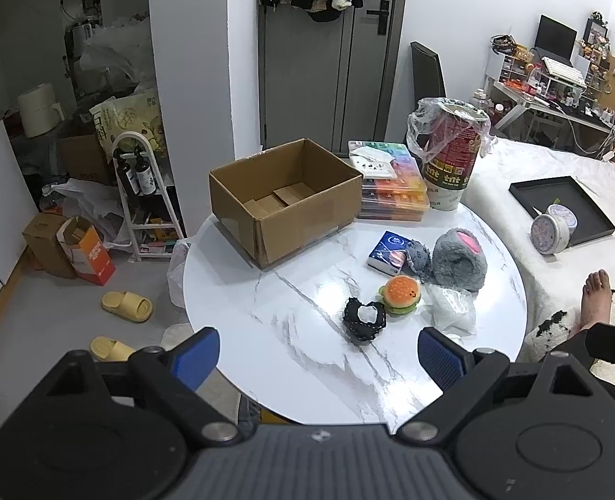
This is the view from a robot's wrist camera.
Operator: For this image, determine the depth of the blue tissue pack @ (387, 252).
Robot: 522 millimetres
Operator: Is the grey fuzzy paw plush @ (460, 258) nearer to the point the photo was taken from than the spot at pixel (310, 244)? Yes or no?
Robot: Yes
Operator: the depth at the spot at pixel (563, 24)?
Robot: 1376 millimetres
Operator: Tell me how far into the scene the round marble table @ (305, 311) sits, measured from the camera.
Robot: 465 millimetres
